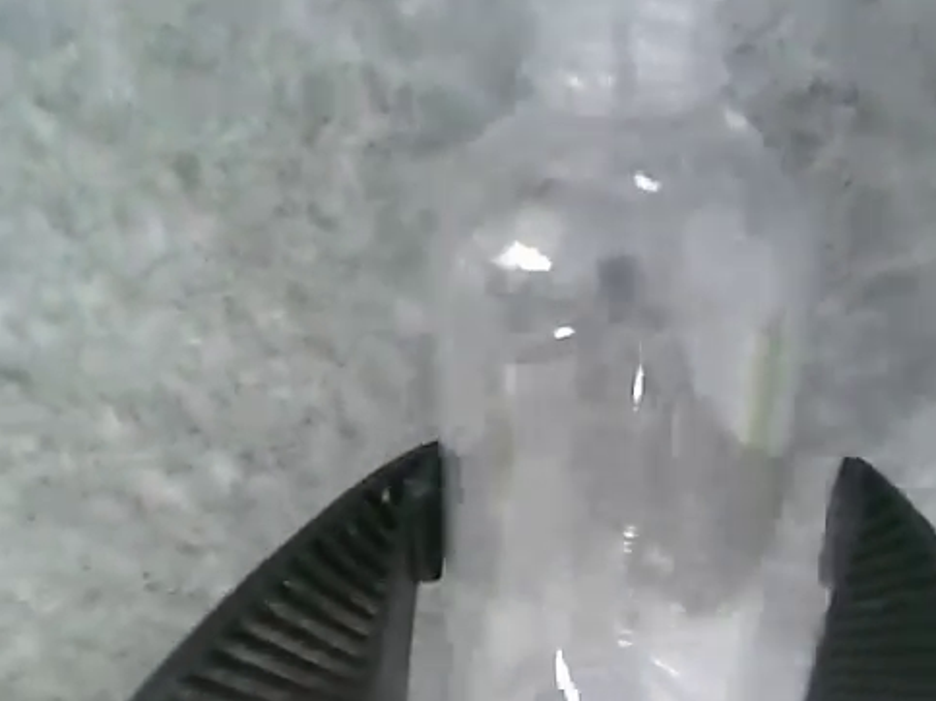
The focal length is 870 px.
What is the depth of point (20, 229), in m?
0.121
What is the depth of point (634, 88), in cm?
10.5
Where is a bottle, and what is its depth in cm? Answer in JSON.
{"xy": [626, 260], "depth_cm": 11.0}
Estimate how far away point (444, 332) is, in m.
0.123
